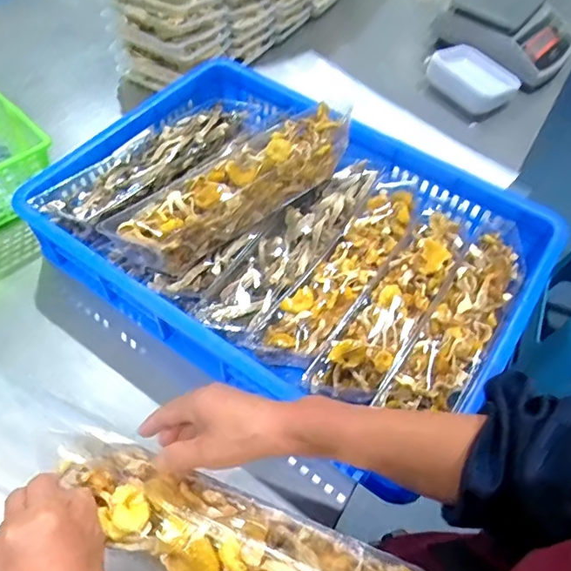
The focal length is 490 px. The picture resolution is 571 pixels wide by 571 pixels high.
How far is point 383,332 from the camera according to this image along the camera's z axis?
1.816 ft

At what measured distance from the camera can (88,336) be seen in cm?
60.8

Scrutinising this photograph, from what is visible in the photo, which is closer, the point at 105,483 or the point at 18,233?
the point at 105,483

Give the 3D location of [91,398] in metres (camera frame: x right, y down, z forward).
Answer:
(-0.225, 0.131, 0.567)

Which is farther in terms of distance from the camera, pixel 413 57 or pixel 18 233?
pixel 413 57

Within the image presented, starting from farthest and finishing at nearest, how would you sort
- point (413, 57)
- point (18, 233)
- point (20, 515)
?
point (413, 57) → point (18, 233) → point (20, 515)

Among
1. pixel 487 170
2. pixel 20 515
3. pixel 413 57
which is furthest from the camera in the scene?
pixel 413 57

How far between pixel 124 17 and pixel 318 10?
1.385ft

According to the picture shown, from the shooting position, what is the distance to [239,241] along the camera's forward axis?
61.7 cm

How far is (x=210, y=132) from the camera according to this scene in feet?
2.373

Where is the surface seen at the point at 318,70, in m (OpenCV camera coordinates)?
(0.064, -0.421, 0.961)

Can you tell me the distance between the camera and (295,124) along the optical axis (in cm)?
61.4

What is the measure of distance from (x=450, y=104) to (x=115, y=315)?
2.480ft

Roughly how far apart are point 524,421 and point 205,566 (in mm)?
237

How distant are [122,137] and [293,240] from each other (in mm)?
297

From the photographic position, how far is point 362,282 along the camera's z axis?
0.595 m

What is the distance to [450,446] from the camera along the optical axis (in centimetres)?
34.4

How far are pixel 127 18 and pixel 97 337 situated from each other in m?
0.533

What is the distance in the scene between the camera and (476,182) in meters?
0.658

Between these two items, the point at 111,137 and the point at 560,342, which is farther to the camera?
the point at 560,342

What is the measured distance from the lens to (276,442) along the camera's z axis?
35.9 centimetres

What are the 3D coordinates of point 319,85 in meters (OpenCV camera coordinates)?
(0.069, -0.399, 0.977)

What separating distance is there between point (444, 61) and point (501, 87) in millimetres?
119
